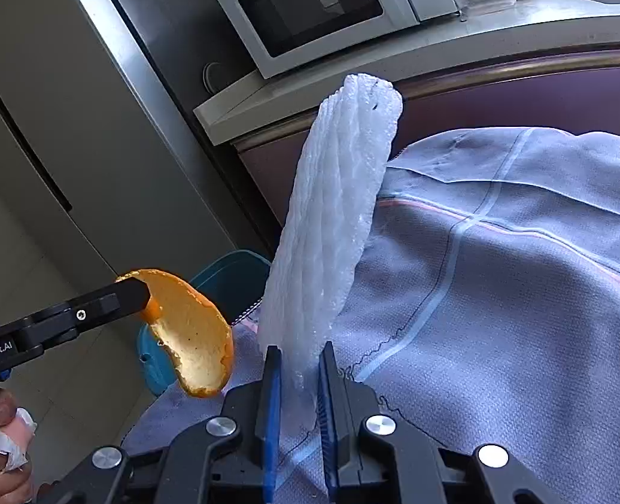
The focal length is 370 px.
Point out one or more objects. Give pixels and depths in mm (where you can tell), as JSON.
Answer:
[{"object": "cloth-covered table", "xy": [562, 271], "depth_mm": 167}, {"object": "white foam fruit net", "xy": [328, 224]}]

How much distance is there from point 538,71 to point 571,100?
67mm

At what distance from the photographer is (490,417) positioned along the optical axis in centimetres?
14.2

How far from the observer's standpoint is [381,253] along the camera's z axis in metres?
0.264

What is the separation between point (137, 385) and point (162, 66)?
4.525ft

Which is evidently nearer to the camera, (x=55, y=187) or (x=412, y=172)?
(x=412, y=172)

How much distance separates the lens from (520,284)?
184mm

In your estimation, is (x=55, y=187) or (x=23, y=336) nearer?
(x=23, y=336)

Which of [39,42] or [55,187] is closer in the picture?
[39,42]

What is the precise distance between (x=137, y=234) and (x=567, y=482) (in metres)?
0.902

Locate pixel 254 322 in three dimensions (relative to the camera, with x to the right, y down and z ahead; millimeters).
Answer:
(-41, 53, 270)

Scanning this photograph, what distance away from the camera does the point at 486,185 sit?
0.856 ft

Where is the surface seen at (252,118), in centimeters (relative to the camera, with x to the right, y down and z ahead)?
(-10.1, -23.8, 61.7)

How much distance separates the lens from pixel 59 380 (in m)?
1.142

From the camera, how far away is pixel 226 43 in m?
0.769

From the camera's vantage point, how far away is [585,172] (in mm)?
216

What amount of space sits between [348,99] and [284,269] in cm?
5.5

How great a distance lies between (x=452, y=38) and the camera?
42.4 cm
